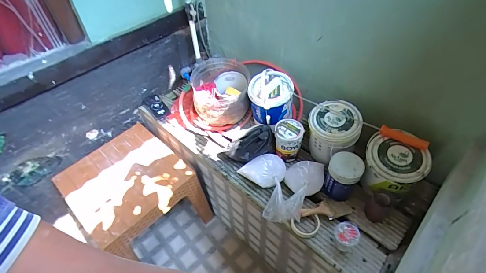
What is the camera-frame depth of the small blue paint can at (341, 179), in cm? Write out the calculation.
Edge pixels: (353, 152), (330, 198)
Physical span across the line of sight ≈ 18.0 cm
Span in pixels = √((353 - 330)² + (198 - 152)²) = 51 px
Focal length ≈ 280 px
Distance from the camera = focal length · physical span / span in pixels = 280 · 18.0 / 51 = 98.8 cm
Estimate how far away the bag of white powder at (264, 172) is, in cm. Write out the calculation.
Edge pixels: (236, 171), (286, 170)
Physical span across the line of sight ≈ 18.1 cm
Span in pixels = √((286 - 236)² + (171 - 170)²) = 50 px
Distance from the camera = focal length · physical span / span in pixels = 280 · 18.1 / 50 = 101.4 cm
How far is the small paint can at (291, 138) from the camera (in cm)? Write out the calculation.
Edge pixels: (289, 118), (289, 162)
Physical span across the line of sight ≈ 17.3 cm
Span in pixels = 162 - 118 = 44 px
Distance from the camera = focal length · physical span / span in pixels = 280 · 17.3 / 44 = 110.1 cm
